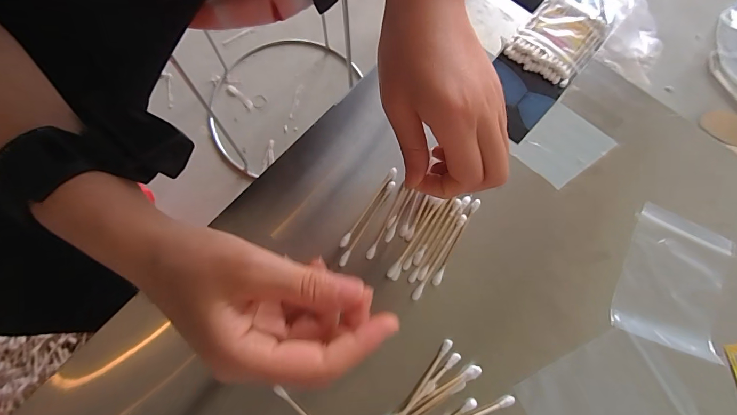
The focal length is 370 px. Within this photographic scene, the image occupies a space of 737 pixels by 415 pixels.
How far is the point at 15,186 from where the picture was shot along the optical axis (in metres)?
0.189

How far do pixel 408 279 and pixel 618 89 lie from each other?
24.8 centimetres

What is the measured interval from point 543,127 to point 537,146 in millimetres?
19

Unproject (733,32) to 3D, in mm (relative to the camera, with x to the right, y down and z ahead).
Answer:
(909, -436, 916)

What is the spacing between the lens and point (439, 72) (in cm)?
20.8

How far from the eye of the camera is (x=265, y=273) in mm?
178

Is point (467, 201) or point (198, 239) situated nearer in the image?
point (198, 239)

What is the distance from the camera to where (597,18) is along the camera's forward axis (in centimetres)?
32.3

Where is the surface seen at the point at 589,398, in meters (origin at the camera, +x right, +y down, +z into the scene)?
(0.146, 0.126, 0.242)

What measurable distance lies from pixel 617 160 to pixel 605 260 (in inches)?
3.22

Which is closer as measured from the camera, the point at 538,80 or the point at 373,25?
the point at 538,80

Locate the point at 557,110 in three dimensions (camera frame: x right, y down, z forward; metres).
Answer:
(0.157, -0.081, 0.306)

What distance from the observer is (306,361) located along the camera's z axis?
0.173m

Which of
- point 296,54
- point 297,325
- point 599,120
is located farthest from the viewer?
point 296,54

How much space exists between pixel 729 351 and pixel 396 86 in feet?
0.958

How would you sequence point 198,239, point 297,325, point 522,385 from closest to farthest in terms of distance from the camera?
point 198,239 < point 297,325 < point 522,385

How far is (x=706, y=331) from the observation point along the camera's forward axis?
9.98 inches

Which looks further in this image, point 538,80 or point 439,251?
point 538,80

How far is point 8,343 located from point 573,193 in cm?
70.9

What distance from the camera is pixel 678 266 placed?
0.268 m

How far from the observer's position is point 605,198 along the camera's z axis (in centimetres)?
28.2

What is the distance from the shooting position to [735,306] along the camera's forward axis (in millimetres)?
261

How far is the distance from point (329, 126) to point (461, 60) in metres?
0.122
